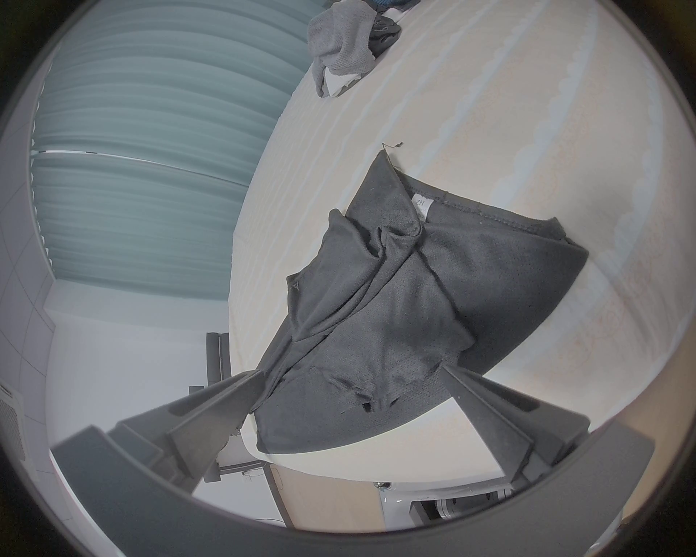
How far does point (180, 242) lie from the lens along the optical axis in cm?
141.3

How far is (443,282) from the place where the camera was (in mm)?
113

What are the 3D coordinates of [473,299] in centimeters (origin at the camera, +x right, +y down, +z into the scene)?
(7.1, 1.2, 9.4)

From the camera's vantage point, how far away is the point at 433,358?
10.4 centimetres

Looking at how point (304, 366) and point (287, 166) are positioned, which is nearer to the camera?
point (304, 366)

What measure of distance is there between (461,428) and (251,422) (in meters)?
0.64

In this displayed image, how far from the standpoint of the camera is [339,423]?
0.533 feet

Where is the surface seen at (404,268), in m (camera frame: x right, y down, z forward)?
(0.040, -0.008, 0.131)

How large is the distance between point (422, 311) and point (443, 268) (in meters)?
0.03

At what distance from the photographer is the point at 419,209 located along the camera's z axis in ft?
0.45

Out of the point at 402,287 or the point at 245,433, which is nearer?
the point at 402,287

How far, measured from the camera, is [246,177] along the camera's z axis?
1271mm

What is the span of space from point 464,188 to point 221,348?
2561 millimetres

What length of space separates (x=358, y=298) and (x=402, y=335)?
0.166 feet

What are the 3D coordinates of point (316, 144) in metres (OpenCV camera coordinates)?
(-0.062, -0.264, 0.318)

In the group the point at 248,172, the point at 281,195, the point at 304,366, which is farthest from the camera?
the point at 248,172

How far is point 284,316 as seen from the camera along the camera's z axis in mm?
316

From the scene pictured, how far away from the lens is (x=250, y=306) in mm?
523

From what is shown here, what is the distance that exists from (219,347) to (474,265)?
8.386ft

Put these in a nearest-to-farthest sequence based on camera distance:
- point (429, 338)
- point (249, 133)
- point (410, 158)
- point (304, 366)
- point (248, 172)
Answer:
point (429, 338) < point (410, 158) < point (304, 366) < point (249, 133) < point (248, 172)

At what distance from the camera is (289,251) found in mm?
328

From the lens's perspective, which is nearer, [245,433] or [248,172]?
[245,433]
